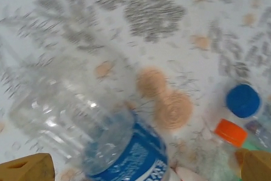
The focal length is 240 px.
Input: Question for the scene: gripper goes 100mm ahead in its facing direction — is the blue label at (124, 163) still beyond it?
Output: No
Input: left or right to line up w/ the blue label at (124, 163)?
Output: Left
